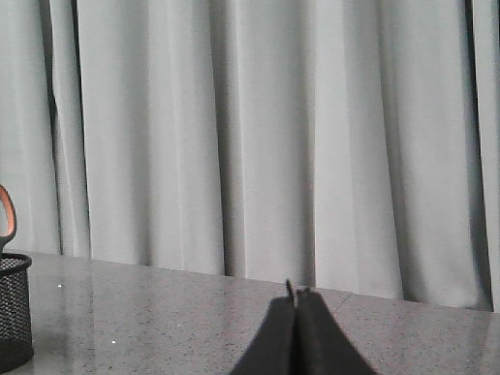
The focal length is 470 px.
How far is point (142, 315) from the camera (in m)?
0.591
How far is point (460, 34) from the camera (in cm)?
63.5
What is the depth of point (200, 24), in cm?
74.1
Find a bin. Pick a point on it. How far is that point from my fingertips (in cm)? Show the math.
Where the fingertips would meet: at (301, 330), depth: about 11.7 cm
Bin: at (6, 313), depth: about 44.8 cm
Forward = object depth - fingertip depth = 44.8 - 11.7 = 33.1 cm
Right of the fingertips: about -27.4 cm
Down from the fingertips: about 7.3 cm
Total distance = sqrt(forward^2 + right^2 + down^2) = sqrt(33.1^2 + (-27.4)^2 + 7.3^2) = 43.6 cm
